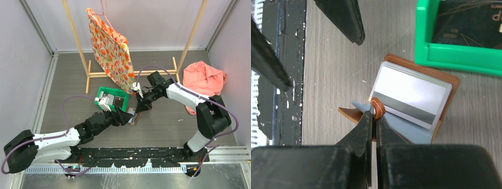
When the brown card holder at 449,88 and the spot at pixel 367,162 are compared by camera distance, the farther is the brown card holder at 449,88.
Comparing the spot at pixel 256,95 with the black credit card at 481,21, the object at greater depth is the spot at pixel 256,95.
The spot at pixel 318,100 has a depth from the camera of twenty-eight centimetres.
Of the two, the spot at pixel 262,117 and the spot at pixel 453,127, the farther is the spot at pixel 262,117.
In this image, the depth of the spot at pixel 476,136 is roughly twenty centimetres.
The range from the camera to the spot at pixel 258,120 is thirty-two centimetres.
Between the brown card holder at 449,88 and the black credit card at 481,21, the distance is eight centimetres.
